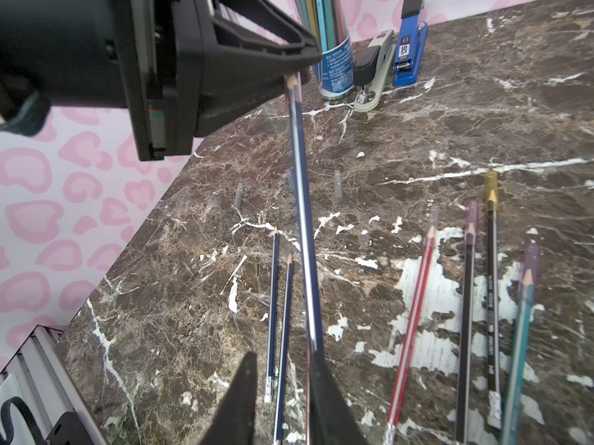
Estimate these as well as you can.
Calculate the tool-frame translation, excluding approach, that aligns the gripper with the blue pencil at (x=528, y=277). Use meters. 0.191 m to the right / 0.033 m down
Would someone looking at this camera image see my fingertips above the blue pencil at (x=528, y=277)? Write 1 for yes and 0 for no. 0
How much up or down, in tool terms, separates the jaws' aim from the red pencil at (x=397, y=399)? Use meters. 0.106 m down
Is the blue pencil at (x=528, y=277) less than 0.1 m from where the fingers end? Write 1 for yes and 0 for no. 0
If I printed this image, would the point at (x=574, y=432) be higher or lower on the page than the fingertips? Lower
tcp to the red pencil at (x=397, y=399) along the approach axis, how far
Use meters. About 0.051 m
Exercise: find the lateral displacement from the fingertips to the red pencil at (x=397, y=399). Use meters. 0.088 m to the right
